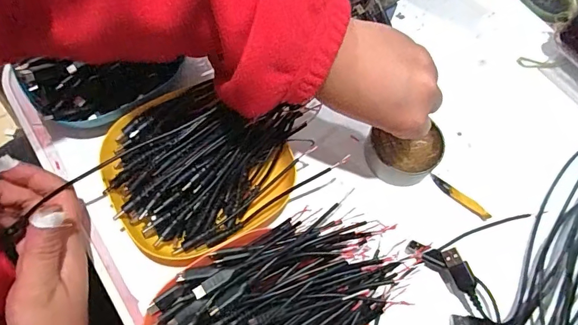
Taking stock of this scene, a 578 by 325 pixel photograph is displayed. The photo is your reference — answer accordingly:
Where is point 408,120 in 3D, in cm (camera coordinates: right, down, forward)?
(7.9, -2.8, 28.3)

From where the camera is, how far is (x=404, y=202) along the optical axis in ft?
1.210

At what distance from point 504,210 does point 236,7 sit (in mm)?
282

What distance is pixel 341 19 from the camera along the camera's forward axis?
25.7 cm

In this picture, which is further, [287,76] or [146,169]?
[146,169]

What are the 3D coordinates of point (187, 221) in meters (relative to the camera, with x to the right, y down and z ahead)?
(-0.078, 0.046, 0.330)

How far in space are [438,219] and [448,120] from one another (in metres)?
0.099

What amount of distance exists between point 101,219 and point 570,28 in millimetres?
471

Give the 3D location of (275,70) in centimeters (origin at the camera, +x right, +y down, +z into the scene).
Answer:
(-0.8, -5.5, 25.2)

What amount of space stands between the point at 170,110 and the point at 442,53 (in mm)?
277

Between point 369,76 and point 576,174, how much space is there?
24.6 centimetres

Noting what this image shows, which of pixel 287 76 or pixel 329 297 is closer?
pixel 287 76

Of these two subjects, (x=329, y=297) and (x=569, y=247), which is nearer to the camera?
(x=329, y=297)

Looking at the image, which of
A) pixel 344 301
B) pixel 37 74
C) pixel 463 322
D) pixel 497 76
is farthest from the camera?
pixel 497 76

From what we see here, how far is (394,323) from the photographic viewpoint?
332 mm

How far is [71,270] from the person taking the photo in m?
0.287

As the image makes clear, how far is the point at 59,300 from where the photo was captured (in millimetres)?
275

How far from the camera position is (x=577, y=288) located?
335mm

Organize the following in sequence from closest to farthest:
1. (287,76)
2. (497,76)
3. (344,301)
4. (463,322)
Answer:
(287,76), (344,301), (463,322), (497,76)

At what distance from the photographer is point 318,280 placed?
0.296 metres

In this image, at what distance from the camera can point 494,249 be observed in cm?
35.1

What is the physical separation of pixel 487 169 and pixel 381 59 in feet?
0.583

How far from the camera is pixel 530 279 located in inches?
13.37
